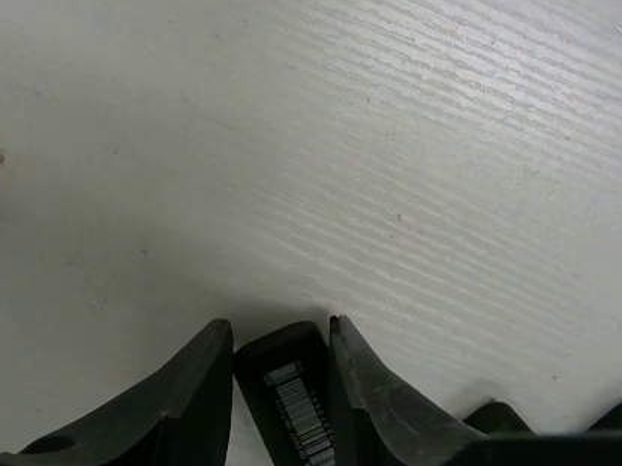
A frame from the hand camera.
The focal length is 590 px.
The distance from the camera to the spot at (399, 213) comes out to 14.9 cm.
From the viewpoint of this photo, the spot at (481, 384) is 16.1 cm away.
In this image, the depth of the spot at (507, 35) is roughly 14.3 cm.
